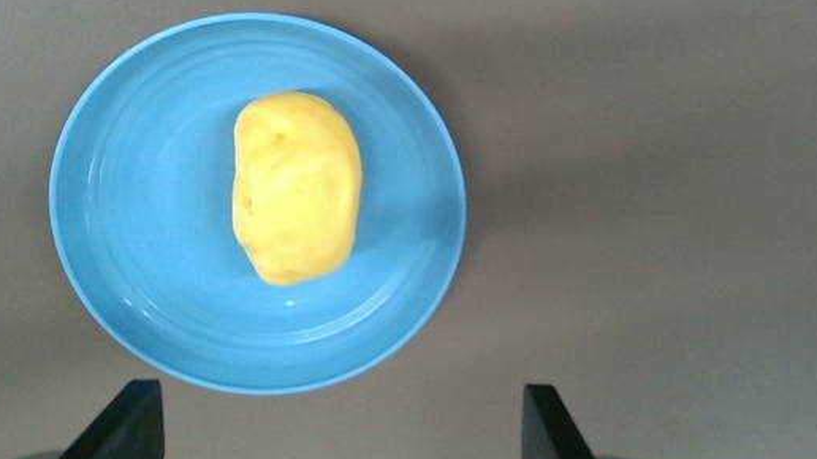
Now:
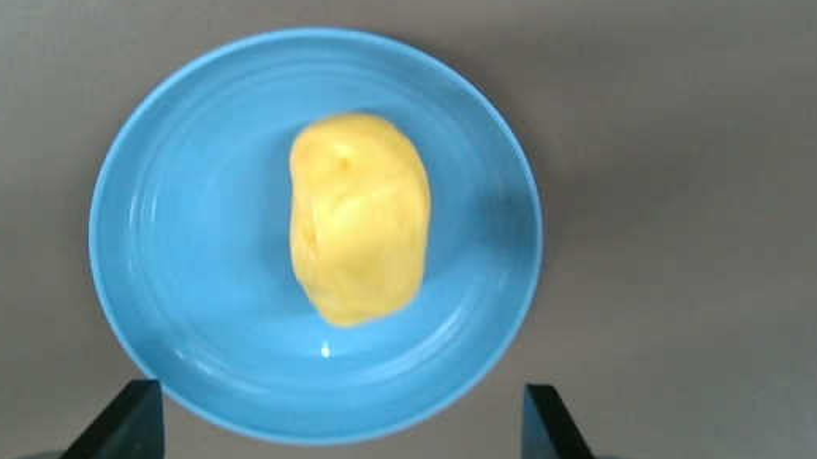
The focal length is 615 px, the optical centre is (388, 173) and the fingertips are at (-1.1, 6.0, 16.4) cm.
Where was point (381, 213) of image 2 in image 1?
[311, 183]
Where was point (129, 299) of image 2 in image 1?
[88, 258]
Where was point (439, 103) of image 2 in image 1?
[375, 86]
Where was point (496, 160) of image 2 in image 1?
[426, 141]
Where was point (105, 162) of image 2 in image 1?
[64, 129]
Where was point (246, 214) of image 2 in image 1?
[196, 181]
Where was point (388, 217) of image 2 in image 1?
[318, 186]
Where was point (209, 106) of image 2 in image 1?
[163, 81]
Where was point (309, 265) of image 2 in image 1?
[246, 228]
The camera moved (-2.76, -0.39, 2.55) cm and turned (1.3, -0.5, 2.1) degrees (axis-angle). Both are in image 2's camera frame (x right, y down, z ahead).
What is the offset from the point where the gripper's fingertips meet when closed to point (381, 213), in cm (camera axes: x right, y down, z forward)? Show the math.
Match in image 1: (311, 183)
Lens distortion: small
Without the rotation = (311, 183) rotated by (-1.3, 0.5, -2.1) degrees = (317, 200)
Disparity in x = 317 - 381 = -64 px
Pixels from centre = 317 - 388 = -71 px
Depth = (focal length * move right - pixels from centre * move ahead) / disparity = (615 * (-2.76) - (-71) * 2.55) / (-64) = (-1697.4 - (-181.05)) / (-64) = -1516.35 / (-64) = 23.7 cm
Right of the camera = (x - centre x) * depth / focal length = (381 - 388) * 23.7 / 615 = -0.3 cm
Down from the camera = (y - centre y) * depth / focal length = (213 - 173) * 23.7 / 615 = 1.5 cm
Offset = (right, down, depth) - fingertips = (-0.3, 1.5, 23.7) - (-1.1, 6.0, 16.4) = (0.8, -4.5, 7.3) cm
Between the fingers? no
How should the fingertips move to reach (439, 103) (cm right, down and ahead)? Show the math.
Match in image 1: (375, 86)
Lens distortion: small
Without the rotation = (375, 86) rotated by (-1.3, 0.5, -2.1) degrees = (377, 101)
Disparity in x = 377 - 439 = -62 px
Pixels from centre = 377 - 388 = -11 px
Depth = (focal length * move right - pixels from centre * move ahead) / disparity = (615 * (-2.76) - (-11) * 2.55) / (-62) = (-1697.4 - (-28.05)) / (-62) = -1669.35 / (-62) = 26.9 cm
Right of the camera = (x - centre x) * depth / focal length = (439 - 388) * 26.9 / 615 = 2.2 cm
Down from the camera = (y - centre y) * depth / focal length = (103 - 173) * 26.9 / 615 = -3.1 cm
Offset = (right, down, depth) - fingertips = (2.2, -3.1, 26.9) - (-1.1, 6.0, 16.4) = (3.3, -9.1, 10.5) cm
Between the fingers? no
